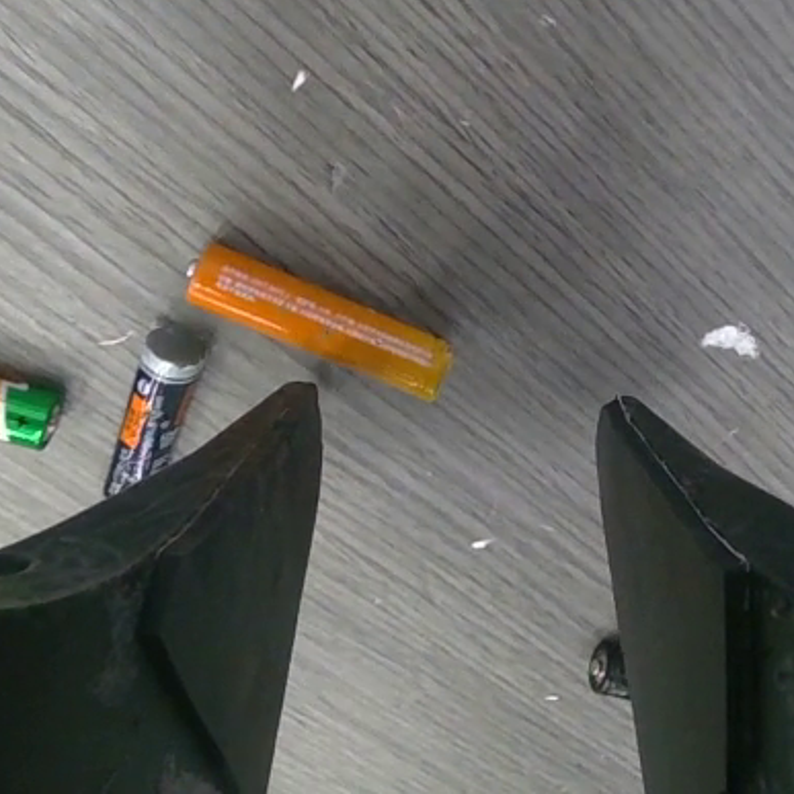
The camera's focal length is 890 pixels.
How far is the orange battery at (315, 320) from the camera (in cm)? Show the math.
True size: about 4.3 cm
Edges: (191, 267), (446, 376)
Apparent size = sqrt((446 - 191)^2 + (376 - 267)^2) = 277 px
Depth = focal length * true size / apparent size = 890 * 4.3 / 277 = 13.8 cm
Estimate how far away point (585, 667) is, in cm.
19.3
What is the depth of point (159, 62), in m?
0.127
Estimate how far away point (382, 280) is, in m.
0.145
